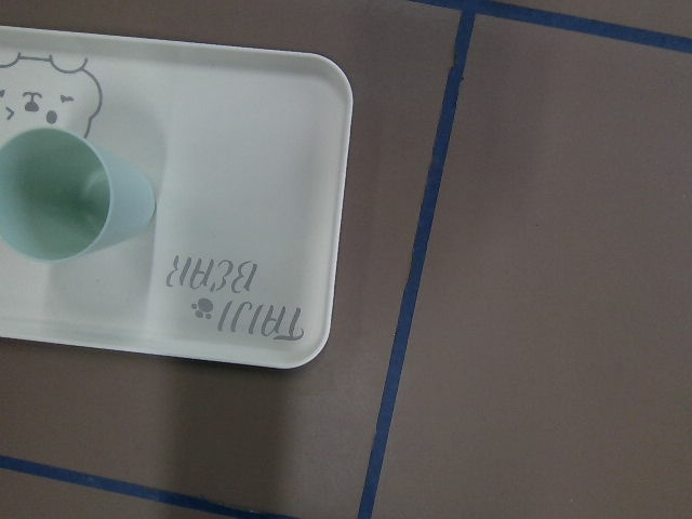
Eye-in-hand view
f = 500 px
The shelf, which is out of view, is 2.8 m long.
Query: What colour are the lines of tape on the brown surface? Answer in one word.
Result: Blue
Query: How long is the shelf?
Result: 2.8 m long
Query: The tray at pixel (260, 161) — depth in inches? Format: JSON
Result: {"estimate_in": 14.3}
Query: What's the distance to the spot at (144, 330) from the camera position in inches? Format: JSON
Result: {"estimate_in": 14.7}
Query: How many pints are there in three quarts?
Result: There are six pints in three quarts.
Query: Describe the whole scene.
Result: A pale tray with a cartoon bear and upside-down lettering printed on it lies on a brown surface, partly cut off by the left edge of the photo. A light green cup rests on the tray. Strips of tape run across the surface around it.
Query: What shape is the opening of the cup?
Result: The opening of the cup is round.
